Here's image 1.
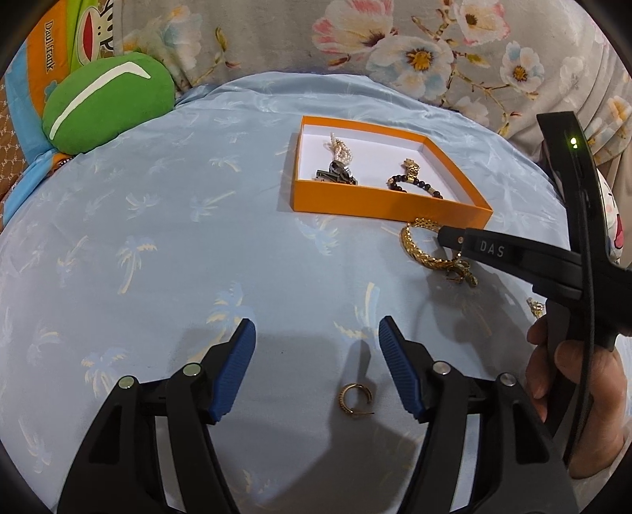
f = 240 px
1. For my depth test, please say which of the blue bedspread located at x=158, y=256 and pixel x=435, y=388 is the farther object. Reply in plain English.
The blue bedspread located at x=158, y=256 is deeper.
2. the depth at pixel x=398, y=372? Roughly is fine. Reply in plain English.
Around 8 cm.
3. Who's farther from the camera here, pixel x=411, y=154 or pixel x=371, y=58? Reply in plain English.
Pixel x=371, y=58 is deeper.
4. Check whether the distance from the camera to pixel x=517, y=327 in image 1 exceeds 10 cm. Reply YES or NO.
YES
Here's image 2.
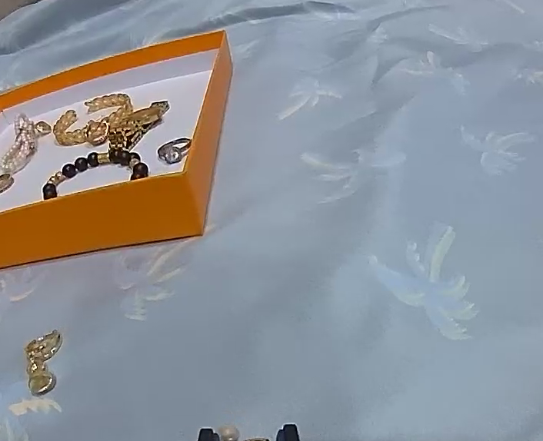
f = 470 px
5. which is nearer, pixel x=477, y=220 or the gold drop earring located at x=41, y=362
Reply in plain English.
The gold drop earring located at x=41, y=362, I think.
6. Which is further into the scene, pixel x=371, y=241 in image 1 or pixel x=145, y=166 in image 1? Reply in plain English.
Pixel x=145, y=166 in image 1, by depth.
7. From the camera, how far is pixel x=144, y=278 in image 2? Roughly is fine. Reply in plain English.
Approximately 18 cm.
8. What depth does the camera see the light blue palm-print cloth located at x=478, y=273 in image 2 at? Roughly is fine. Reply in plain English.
Somewhere near 16 cm.
